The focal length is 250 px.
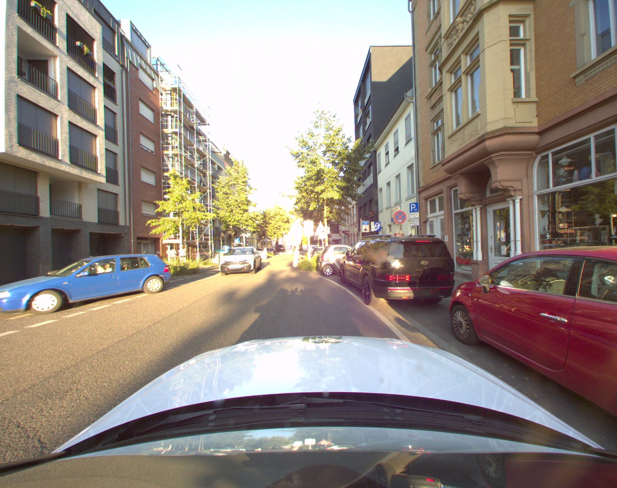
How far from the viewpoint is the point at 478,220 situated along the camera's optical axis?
8630 millimetres

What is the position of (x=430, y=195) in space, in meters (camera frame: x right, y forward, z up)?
(6.47, 12.64, 2.54)

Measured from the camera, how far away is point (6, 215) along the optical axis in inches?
459

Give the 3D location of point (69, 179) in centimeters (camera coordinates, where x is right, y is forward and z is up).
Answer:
(-1386, 1493, 370)

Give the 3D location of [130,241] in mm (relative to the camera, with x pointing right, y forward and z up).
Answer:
(-13486, 19272, 178)

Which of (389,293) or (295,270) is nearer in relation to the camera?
(389,293)

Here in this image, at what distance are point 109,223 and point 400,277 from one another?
19.9 metres

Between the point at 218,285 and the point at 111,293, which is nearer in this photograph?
the point at 111,293

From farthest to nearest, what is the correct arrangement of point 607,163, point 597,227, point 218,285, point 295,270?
point 295,270
point 218,285
point 597,227
point 607,163

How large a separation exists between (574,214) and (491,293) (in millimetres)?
11901

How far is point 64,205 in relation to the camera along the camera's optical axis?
15.4 meters

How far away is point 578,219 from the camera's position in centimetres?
1007

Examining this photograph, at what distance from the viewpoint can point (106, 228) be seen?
676 inches

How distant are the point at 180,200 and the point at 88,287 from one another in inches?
374

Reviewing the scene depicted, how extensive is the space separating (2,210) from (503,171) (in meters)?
20.1

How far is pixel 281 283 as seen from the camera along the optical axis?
9.57m

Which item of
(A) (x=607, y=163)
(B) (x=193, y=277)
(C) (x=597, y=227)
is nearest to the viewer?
(A) (x=607, y=163)

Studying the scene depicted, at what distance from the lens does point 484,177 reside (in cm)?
844

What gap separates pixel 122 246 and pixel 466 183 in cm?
2207

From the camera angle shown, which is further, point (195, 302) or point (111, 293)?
point (111, 293)

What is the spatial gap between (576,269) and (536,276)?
17.7 inches

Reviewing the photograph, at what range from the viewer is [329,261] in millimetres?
12328

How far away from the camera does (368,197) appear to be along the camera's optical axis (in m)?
25.1
